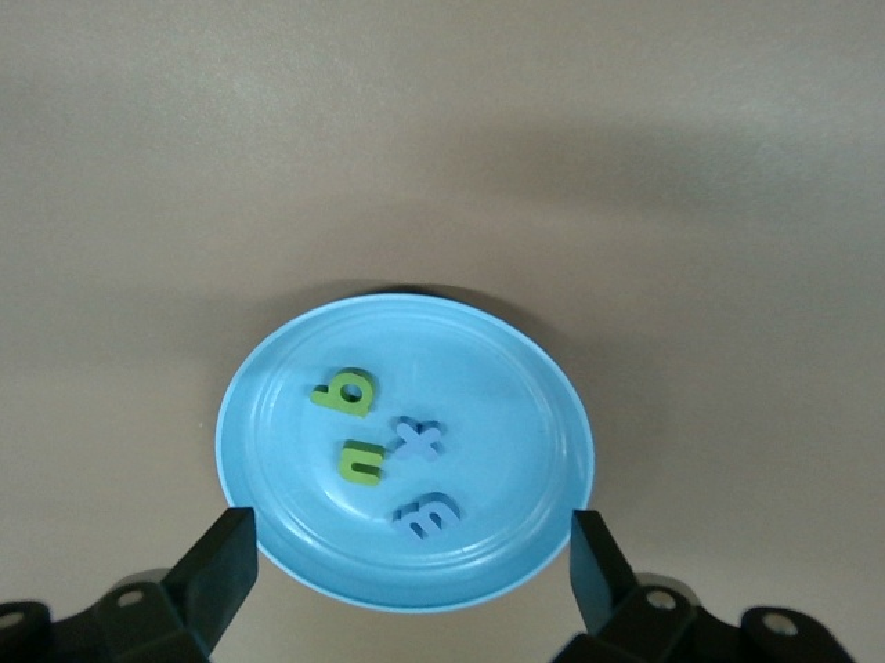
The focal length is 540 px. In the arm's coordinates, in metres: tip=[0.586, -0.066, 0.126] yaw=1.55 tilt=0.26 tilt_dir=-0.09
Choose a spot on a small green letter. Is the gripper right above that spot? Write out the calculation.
Small green letter: at (349, 394)
Where the gripper would land: (430, 372)
Gap right in the picture ≈ -0.045 m
Gap up in the picture ≈ -0.011 m
Picture right, in the arm's axes = (cos(yaw), sin(yaw)) = (cos(1.55), sin(1.55)) = (0.021, 1.000)
Picture up, in the arm's axes = (-sin(yaw), cos(yaw)) = (-1.000, 0.021)
Move = gap right * picture right + gap up * picture up = -0.045 * (0.021, 1.000) + (-0.011) * (-1.000, 0.021) = (0.010, -0.045) m
Target = tip + move = (0.586, -0.066) + (0.010, -0.045) = (0.596, -0.111) m
Length of the move = sqrt(0.010^2 + (-0.045)^2) = 0.046 m
Lined up (within 0.02 m)? 0.046 >= 0.02, so no
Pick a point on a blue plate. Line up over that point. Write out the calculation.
Blue plate: at (404, 441)
Where the gripper would land: (430, 372)
Gap right in the picture ≈ -0.016 m
Gap up in the picture ≈ -0.042 m
Picture right, in the arm's axes = (cos(yaw), sin(yaw)) = (cos(1.55), sin(1.55)) = (0.021, 1.000)
Picture up, in the arm's axes = (-sin(yaw), cos(yaw)) = (-1.000, 0.021)
Move = gap right * picture right + gap up * picture up = -0.016 * (0.021, 1.000) + (-0.042) * (-1.000, 0.021) = (0.042, -0.017) m
Target = tip + move = (0.586, -0.066) + (0.042, -0.017) = (0.628, -0.083) m
Length of the move = sqrt(0.042^2 + (-0.017)^2) = 0.045 m
Lined up before the move (within 0.02 m)? 0.045 >= 0.02, so no
